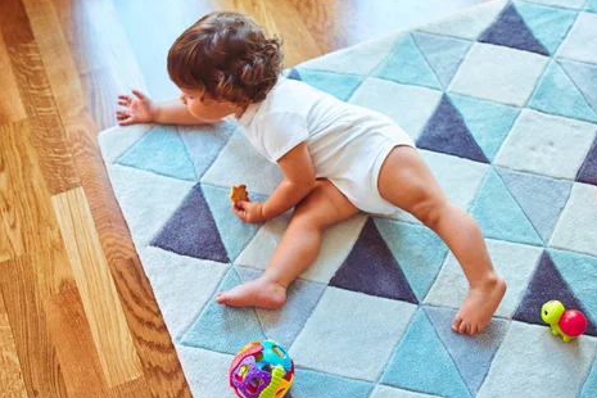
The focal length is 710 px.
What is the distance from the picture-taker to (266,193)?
1280mm

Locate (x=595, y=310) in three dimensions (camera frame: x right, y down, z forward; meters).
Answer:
(0.47, 0.18, 1.14)

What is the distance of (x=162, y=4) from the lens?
1536 millimetres

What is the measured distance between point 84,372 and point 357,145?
0.56 m

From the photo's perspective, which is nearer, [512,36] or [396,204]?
[396,204]

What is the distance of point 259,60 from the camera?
106 cm

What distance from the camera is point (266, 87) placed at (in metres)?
1.10

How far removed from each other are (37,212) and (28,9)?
1.69 ft

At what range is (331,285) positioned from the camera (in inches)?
46.3

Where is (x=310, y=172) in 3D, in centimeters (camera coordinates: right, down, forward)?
(2, -4, 116)

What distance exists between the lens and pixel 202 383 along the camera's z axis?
1.09m

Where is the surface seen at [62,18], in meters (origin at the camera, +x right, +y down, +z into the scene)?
(-0.51, -0.39, 1.52)

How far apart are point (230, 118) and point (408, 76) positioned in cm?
36

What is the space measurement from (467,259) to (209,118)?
18.9 inches

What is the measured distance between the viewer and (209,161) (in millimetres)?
1317

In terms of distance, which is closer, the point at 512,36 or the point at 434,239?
the point at 434,239

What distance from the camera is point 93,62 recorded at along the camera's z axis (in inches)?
57.4

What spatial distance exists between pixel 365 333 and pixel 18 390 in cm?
54

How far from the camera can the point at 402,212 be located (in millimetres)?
1247

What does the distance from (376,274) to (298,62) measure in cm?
50
